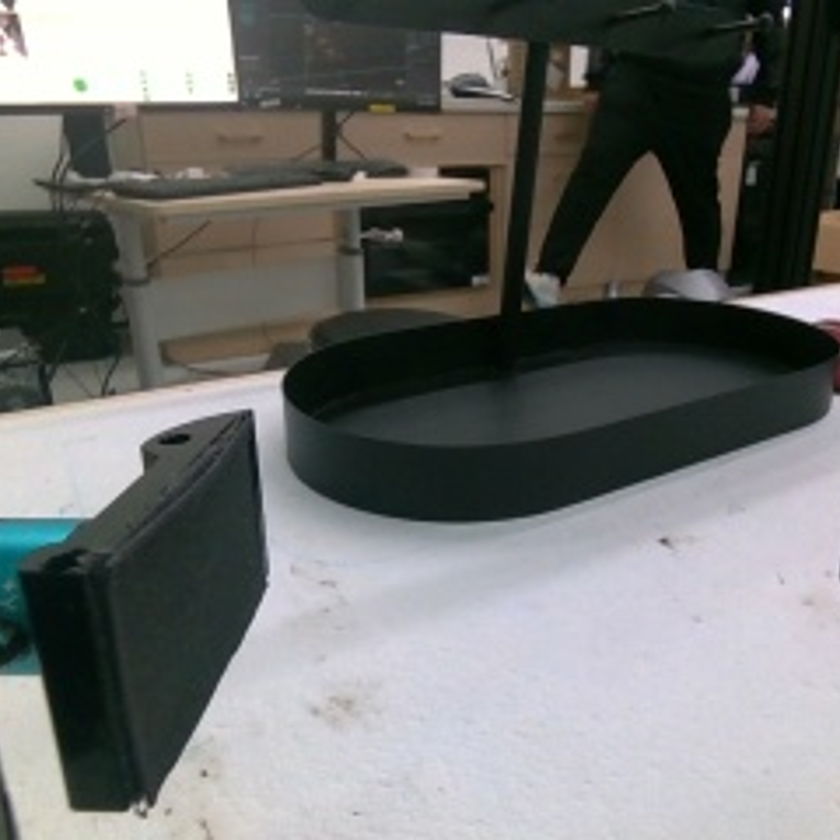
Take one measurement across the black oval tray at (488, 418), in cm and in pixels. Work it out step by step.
True span: about 25.1 cm
Opposite edges: (287, 447), (831, 369)
Span in pixels = sqrt((831 - 287)^2 + (447 - 369)^2) = 550 px
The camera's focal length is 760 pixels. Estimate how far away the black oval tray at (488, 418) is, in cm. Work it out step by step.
Depth = focal length * true span / span in pixels = 760 * 25.1 / 550 = 34.7 cm
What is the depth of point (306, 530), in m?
0.274
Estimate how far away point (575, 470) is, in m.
0.287
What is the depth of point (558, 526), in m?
0.279
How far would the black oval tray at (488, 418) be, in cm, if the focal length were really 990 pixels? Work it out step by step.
Depth = focal length * true span / span in pixels = 990 * 25.1 / 550 = 45.2 cm
